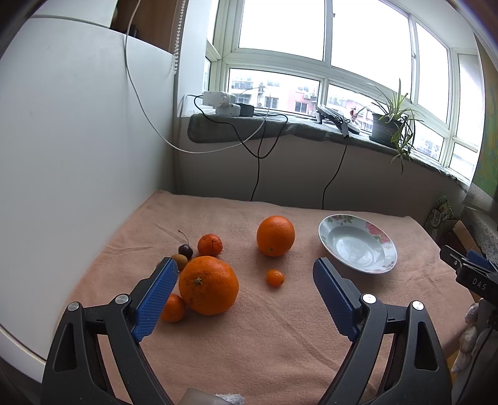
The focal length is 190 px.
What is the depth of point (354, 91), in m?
1.04
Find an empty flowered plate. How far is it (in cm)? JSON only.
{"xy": [358, 245], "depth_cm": 34.7}
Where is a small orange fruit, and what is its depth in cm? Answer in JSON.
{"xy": [173, 307], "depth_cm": 18.8}
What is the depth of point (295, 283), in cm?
27.0
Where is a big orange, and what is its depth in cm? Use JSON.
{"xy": [209, 285], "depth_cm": 19.6}
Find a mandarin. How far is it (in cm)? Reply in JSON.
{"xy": [210, 245], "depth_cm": 29.2}
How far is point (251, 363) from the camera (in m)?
0.16
